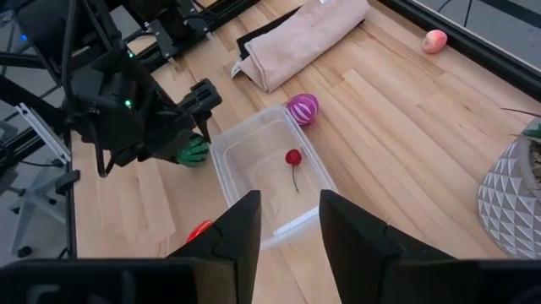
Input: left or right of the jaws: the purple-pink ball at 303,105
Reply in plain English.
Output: Going by the photo, right.
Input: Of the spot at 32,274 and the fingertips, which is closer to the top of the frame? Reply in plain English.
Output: The fingertips are nearer the top of the frame than the spot at 32,274.
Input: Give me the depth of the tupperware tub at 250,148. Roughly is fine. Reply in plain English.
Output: 16 inches from the camera.
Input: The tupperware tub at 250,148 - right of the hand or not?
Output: Nope.
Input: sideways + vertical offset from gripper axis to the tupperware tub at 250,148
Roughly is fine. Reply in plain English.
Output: Shift 2 inches left and 3 inches down.
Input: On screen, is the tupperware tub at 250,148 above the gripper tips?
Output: Yep.
